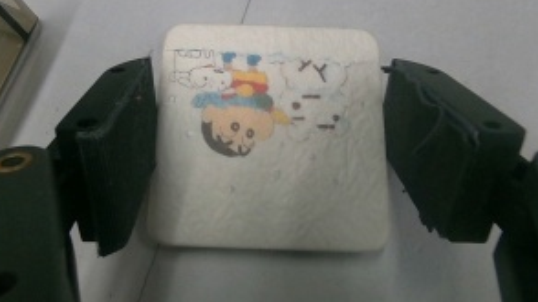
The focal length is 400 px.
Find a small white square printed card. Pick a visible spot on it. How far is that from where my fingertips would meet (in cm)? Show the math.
Where the fingertips would meet: pixel (261, 109), depth ≈ 10.8 cm
Small white square printed card: pixel (268, 180), depth ≈ 8.8 cm
Ahead = object depth − fingertip depth = 8.8 − 10.8 = -2.0 cm
Right of the fingertips ≈ 0.1 cm
Down from the fingertips ≈ 1.6 cm
Straight-line distance = √(ahead² + right² + down²) = √((-2.0)² + 0.1² + 1.6²) = 2.6 cm
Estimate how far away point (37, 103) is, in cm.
10.6
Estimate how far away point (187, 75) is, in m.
0.094
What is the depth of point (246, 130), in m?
0.090
